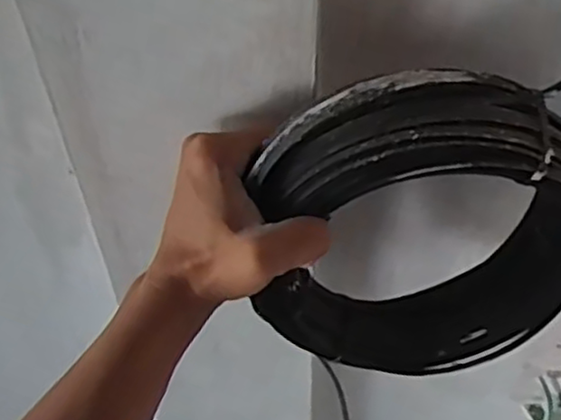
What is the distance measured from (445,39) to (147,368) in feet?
0.783

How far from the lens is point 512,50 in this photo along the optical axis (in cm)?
39.4

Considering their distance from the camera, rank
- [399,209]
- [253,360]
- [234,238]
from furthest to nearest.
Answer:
[253,360] → [399,209] → [234,238]

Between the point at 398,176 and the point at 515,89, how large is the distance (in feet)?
0.242

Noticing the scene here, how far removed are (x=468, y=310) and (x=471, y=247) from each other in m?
0.077

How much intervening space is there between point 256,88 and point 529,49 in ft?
0.503

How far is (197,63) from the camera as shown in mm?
373

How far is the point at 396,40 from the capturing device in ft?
1.278

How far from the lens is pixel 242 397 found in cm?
63.4

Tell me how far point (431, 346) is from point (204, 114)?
20.3cm

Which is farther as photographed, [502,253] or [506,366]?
[506,366]

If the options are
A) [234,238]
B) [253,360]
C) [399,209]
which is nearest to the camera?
[234,238]

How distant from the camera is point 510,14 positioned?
0.382 m

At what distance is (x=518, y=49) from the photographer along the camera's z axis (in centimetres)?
39.3

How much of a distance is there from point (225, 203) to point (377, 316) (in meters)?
0.152

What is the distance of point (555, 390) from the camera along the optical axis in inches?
24.92

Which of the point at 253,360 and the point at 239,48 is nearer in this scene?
the point at 239,48

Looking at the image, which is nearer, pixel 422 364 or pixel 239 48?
pixel 239 48

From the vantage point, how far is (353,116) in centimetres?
34.5

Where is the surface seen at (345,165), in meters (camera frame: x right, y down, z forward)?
(0.030, -0.021, 0.333)

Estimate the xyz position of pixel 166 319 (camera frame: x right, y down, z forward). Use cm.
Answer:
(-5.8, 5.6, 35.7)

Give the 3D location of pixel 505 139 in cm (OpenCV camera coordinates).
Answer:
(10.4, -3.3, 33.0)

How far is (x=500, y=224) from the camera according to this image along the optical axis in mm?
502
